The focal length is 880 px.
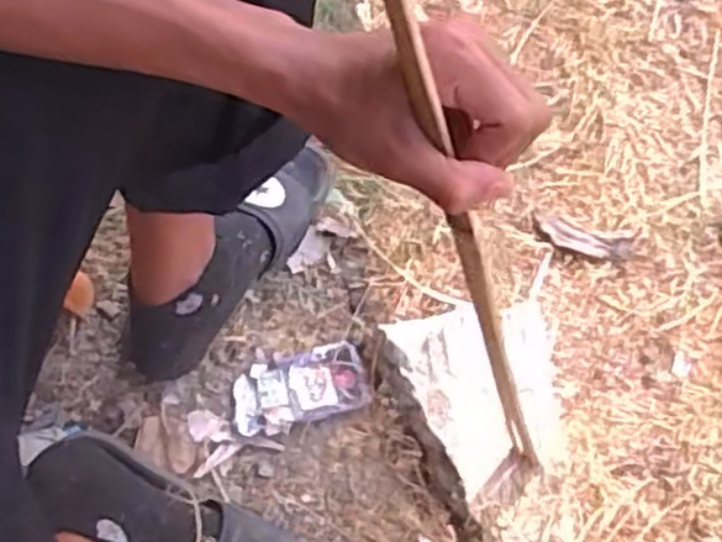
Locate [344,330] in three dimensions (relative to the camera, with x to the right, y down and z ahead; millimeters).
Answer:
(-14, 52, 778)

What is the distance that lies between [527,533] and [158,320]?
0.326 meters

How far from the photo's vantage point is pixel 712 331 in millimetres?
842

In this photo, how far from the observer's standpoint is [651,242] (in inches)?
33.89

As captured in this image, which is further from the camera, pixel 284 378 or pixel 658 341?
pixel 658 341

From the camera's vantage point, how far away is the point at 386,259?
80.1 centimetres

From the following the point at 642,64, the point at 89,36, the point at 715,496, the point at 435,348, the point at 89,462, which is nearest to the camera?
the point at 89,36

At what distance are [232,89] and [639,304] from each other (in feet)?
1.835

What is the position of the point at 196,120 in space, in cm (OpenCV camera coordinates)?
(-9.8, -9.0, 52.1)

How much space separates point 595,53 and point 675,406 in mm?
363

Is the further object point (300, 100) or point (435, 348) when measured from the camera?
point (435, 348)

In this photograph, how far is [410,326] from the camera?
73.9 centimetres

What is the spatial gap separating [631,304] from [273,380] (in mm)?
345

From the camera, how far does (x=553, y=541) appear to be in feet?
2.247

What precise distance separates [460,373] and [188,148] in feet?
1.013

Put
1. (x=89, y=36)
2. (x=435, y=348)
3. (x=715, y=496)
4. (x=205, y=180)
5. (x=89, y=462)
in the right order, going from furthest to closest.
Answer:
(x=715, y=496) > (x=435, y=348) > (x=89, y=462) > (x=205, y=180) > (x=89, y=36)

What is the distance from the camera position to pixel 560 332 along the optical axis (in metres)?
0.822

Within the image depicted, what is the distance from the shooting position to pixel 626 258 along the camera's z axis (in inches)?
33.47

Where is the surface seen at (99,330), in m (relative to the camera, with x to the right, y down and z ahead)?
(-0.230, 0.052, 0.758)

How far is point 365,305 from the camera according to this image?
78.8cm

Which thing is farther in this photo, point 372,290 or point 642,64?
point 642,64

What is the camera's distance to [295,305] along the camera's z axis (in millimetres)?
787
